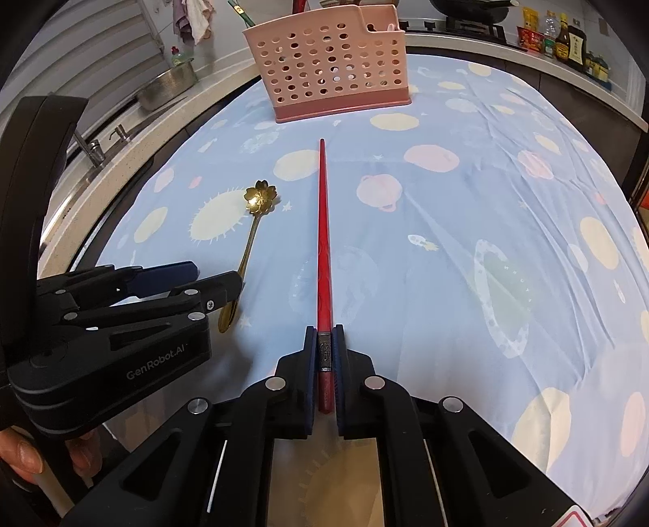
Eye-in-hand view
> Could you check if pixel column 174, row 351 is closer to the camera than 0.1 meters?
Yes
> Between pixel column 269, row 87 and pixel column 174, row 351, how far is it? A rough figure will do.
Approximately 32 centimeters.
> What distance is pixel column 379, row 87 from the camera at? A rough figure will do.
Looks like 25 centimeters.
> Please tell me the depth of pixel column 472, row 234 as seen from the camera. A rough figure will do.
It's roughly 14 centimeters from the lens.
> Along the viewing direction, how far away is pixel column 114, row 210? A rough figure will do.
Somewhere near 31 centimeters.
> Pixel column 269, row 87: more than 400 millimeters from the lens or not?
No
